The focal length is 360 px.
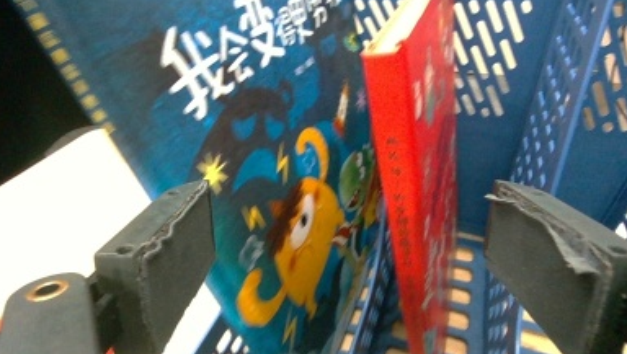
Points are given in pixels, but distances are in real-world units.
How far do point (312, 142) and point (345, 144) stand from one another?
5.0cm

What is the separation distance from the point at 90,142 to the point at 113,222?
0.227 metres

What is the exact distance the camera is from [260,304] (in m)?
0.183

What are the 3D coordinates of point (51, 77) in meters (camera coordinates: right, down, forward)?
(-1.066, -0.406, 1.448)

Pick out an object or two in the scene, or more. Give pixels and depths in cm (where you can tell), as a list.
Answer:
- blue picture book (275, 183): 19.0 cm
- upright red book (418, 183)

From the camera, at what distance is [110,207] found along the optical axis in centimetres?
44.4

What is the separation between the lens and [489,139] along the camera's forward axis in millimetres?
291

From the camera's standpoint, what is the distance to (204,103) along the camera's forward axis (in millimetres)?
146

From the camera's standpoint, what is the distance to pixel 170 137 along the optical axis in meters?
0.132

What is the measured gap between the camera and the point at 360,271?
307 millimetres

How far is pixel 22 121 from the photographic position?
4.567ft

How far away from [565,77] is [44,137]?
5.947 feet

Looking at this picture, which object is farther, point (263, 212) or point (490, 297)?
point (490, 297)

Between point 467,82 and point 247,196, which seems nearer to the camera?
point 247,196

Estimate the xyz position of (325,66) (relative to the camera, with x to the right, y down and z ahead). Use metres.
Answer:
(0.008, -0.074, 0.235)

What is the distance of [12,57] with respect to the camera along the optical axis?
52.12 inches

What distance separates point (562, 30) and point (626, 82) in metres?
0.067

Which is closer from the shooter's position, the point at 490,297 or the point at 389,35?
the point at 389,35
